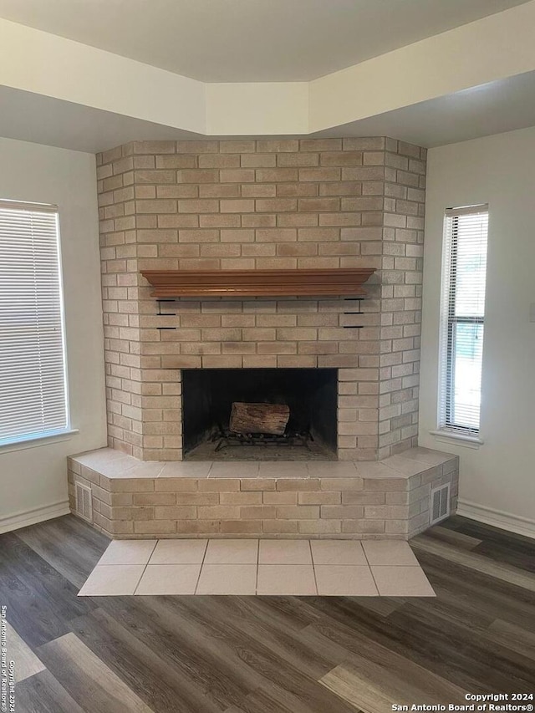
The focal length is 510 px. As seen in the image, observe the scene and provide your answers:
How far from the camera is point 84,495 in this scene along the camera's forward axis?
3.30 meters

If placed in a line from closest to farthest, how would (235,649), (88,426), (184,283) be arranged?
(235,649)
(184,283)
(88,426)

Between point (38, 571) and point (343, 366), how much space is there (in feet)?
6.93

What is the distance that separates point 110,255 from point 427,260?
214 cm

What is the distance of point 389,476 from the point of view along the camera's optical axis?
303 centimetres

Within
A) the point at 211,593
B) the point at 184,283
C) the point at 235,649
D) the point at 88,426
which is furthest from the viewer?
the point at 88,426

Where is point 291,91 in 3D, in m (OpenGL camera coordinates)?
(0.14, 1.55, -2.95)

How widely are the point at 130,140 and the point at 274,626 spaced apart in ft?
9.20

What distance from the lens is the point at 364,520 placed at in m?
3.02

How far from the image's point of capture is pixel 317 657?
206 centimetres

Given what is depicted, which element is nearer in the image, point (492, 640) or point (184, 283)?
point (492, 640)

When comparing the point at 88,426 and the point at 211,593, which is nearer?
the point at 211,593

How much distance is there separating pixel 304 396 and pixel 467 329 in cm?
121

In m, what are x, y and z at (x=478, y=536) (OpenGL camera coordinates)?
(1.29, -1.10, -3.08)

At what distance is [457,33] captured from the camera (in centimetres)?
235

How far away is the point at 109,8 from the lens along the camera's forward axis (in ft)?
7.04

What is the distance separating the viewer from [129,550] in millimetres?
2916

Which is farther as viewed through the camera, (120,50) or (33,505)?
(33,505)

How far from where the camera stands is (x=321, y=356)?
127 inches

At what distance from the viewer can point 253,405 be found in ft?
12.0

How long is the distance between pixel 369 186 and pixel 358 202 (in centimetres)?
12

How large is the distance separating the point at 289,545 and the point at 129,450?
1.27 meters

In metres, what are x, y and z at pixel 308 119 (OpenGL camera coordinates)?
(0.24, 1.39, -2.97)
